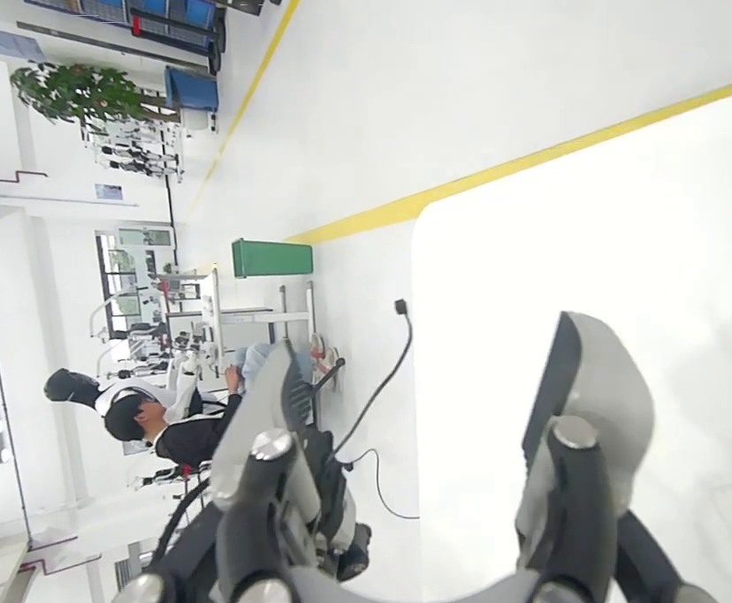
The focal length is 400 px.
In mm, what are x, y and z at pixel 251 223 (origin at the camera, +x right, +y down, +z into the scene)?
(-1075, -733, 4111)

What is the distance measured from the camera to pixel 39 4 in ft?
13.208

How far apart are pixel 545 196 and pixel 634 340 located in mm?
137

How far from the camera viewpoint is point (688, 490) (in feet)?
0.713

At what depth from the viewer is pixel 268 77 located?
3.436 m

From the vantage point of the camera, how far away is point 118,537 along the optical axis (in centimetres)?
528.2

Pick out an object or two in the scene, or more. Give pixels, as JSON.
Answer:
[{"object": "black cable", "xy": [393, 376]}]

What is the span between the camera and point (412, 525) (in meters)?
1.810

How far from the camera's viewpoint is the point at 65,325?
5.871m

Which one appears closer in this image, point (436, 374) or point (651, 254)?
point (651, 254)

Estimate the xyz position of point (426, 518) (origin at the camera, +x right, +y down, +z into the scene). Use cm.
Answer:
(8.2, 28.7, 48.6)

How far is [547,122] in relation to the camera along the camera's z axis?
1.057 m

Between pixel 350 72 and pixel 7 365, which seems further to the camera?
pixel 7 365

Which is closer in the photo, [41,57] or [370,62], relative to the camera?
[370,62]

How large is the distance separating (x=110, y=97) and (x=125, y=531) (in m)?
5.212

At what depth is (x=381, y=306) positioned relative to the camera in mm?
1946

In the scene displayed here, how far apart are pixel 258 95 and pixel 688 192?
158.78 inches

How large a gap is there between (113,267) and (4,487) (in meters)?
3.032
